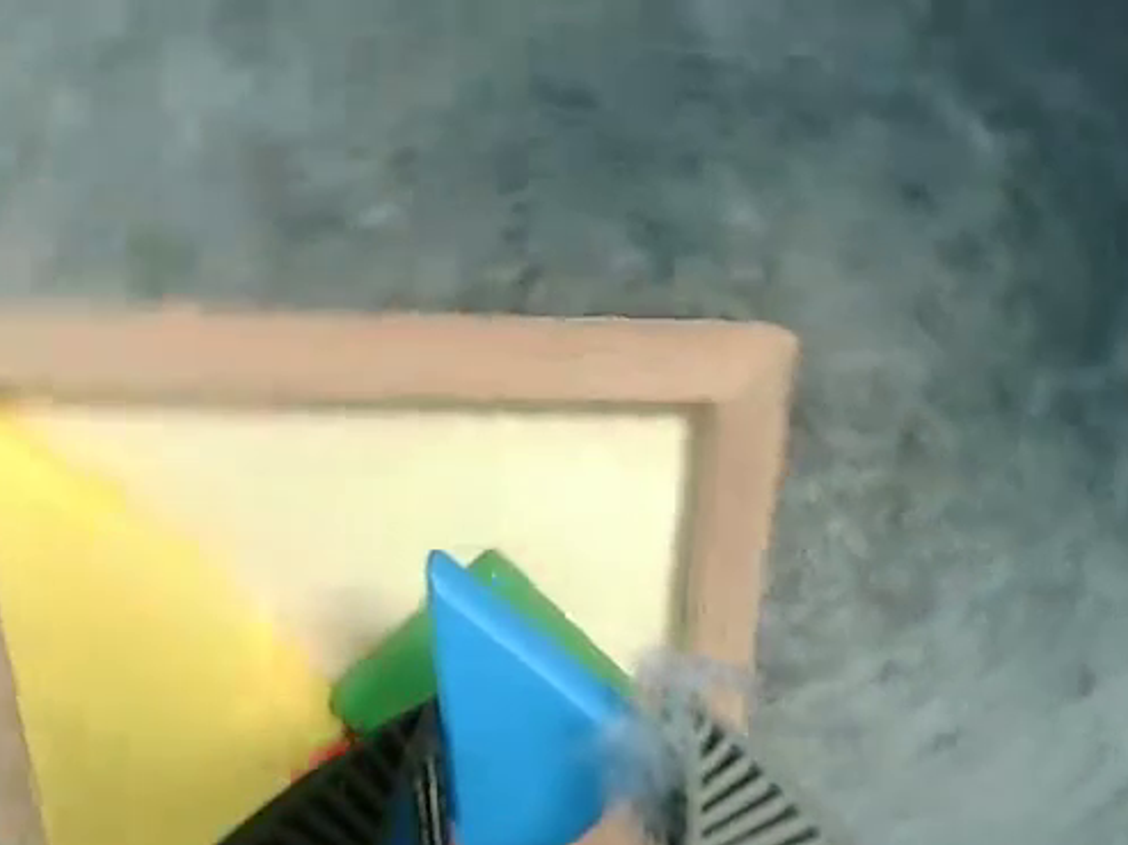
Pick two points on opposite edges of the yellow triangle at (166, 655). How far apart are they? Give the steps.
Actual size ≈ 4.3 cm
Opposite edges: (17, 687), (274, 632)
Size in pixels = √((274 - 17)² + (687 - 632)²) = 263 px
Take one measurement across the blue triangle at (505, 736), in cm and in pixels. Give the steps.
Actual size ≈ 1.8 cm
Opposite edges: (447, 743), (601, 727)
Size in pixels = √((601 - 447)² + (743 - 727)²) = 155 px
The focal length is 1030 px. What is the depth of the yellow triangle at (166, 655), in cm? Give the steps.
Distance from the camera = focal length × actual size / size in pixels = 1030 × 4.3 / 263 = 16.8 cm
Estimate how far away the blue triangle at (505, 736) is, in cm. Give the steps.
Distance from the camera = focal length × actual size / size in pixels = 1030 × 1.8 / 155 = 12.0 cm
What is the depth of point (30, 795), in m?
0.176
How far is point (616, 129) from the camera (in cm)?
13.7
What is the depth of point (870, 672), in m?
0.174
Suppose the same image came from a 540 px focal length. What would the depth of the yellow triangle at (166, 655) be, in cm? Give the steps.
Distance from the camera = focal length × actual size / size in pixels = 540 × 4.3 / 263 = 8.8 cm
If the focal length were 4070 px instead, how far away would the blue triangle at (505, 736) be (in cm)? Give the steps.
Distance from the camera = focal length × actual size / size in pixels = 4070 × 1.8 / 155 = 47.3 cm
